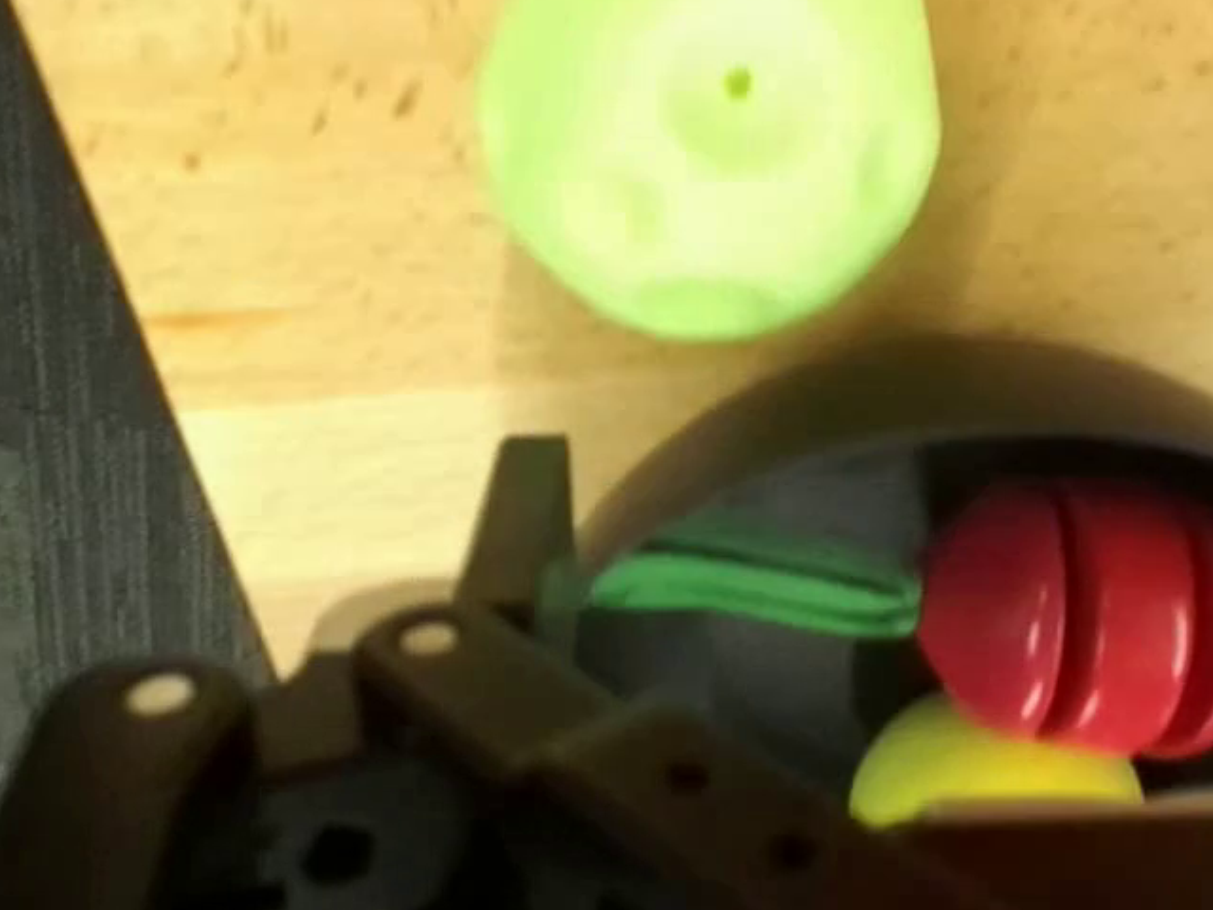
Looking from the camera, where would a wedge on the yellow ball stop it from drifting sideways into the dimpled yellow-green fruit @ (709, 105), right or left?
left
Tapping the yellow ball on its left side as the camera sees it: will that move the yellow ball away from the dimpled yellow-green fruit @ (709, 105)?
yes
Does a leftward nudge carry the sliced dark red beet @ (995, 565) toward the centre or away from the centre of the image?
toward the centre
